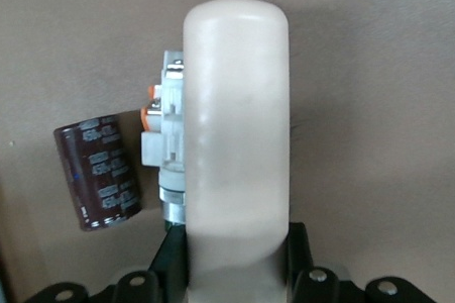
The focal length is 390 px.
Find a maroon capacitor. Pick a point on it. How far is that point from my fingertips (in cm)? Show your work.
Where the fingertips would meet: at (237, 243), depth: about 16.4 cm
Maroon capacitor: at (100, 173), depth: about 17.9 cm
Ahead = object depth - fingertip depth = 17.9 - 16.4 = 1.5 cm
Right of the fingertips: about -6.4 cm
Down from the fingertips: about -2.7 cm
Total distance = sqrt(ahead^2 + right^2 + down^2) = sqrt(1.5^2 + (-6.4)^2 + (-2.7)^2) = 7.1 cm
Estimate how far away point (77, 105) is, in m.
0.202
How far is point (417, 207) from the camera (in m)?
0.179
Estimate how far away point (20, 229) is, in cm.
21.7
